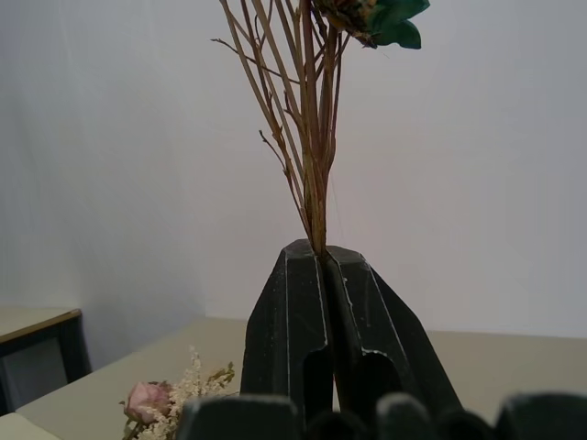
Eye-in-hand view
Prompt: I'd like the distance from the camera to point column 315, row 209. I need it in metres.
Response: It's 0.088 m away.

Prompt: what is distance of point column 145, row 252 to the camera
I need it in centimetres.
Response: About 90.7 cm.

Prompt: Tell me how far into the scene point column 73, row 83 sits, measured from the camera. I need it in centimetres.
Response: 90.7 cm.

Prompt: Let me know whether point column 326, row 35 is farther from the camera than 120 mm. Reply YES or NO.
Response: NO

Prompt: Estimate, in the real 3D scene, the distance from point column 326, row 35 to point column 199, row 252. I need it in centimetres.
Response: Straight line: 77.1 cm.

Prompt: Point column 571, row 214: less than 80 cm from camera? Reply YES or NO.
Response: YES

